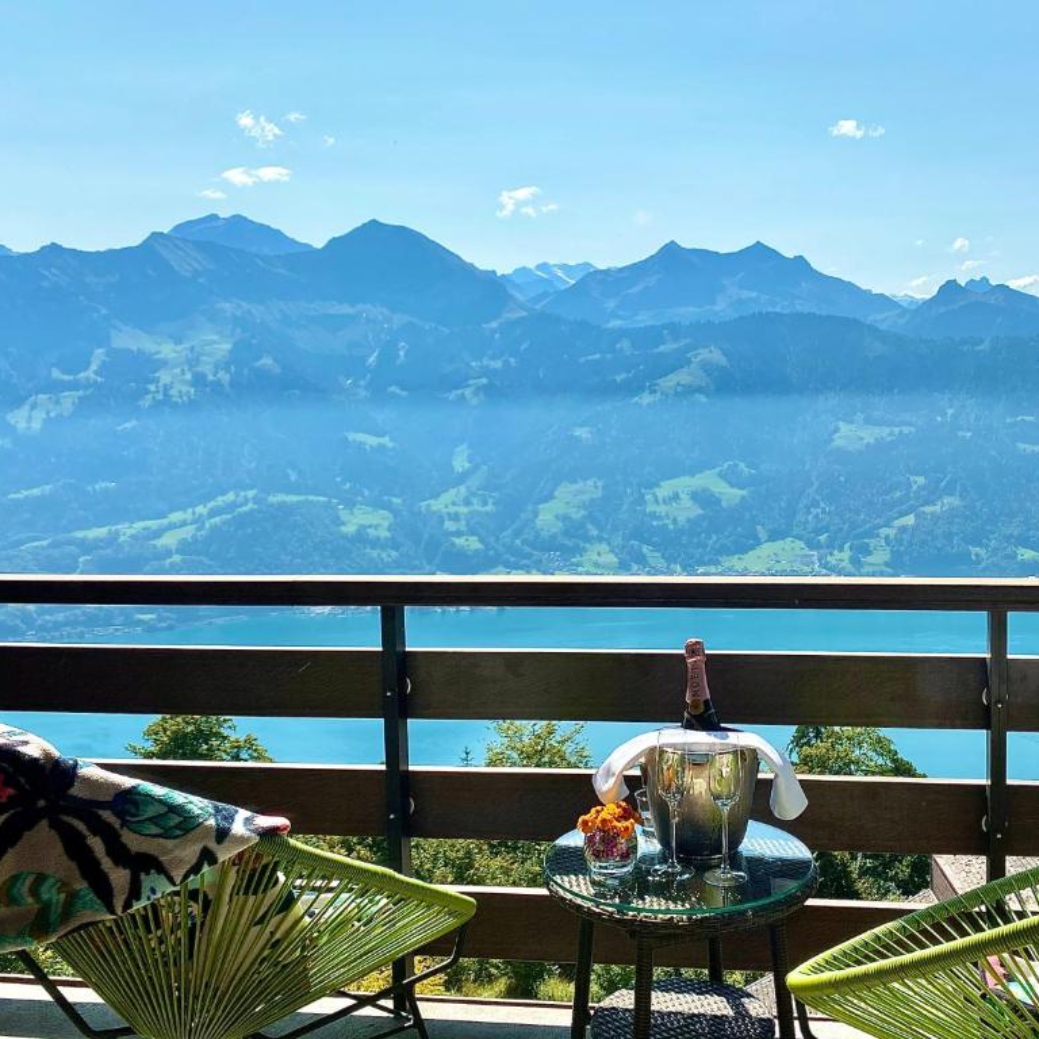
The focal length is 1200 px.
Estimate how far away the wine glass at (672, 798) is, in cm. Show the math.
Endpoints: (672, 747), (671, 874)
Real size ≈ 20.3 cm
Apparent size = √((672 - 671)² + (874 - 747)²) = 127 px
Distance from the camera = focal length · real size / apparent size = 1200 · 20.3 / 127 = 191.8 cm
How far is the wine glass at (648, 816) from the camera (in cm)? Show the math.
Endpoints: (643, 787), (659, 853)
Real size ≈ 11.6 cm
Apparent size = √((659 - 643)² + (853 - 787)²) = 68 px
Distance from the camera = focal length · real size / apparent size = 1200 · 11.6 / 68 = 204.7 cm
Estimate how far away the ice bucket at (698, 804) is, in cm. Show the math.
Endpoints: (720, 752), (720, 859)
Real size ≈ 17.3 cm
Apparent size = 859 - 752 = 107 px
Distance from the camera = focal length · real size / apparent size = 1200 · 17.3 / 107 = 194.0 cm
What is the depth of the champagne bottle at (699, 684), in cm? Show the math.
Endpoints: (687, 639), (706, 730)
Real size ≈ 16.2 cm
Apparent size = √((706 - 687)² + (730 - 639)²) = 93 px
Distance from the camera = focal length · real size / apparent size = 1200 · 16.2 / 93 = 209.0 cm
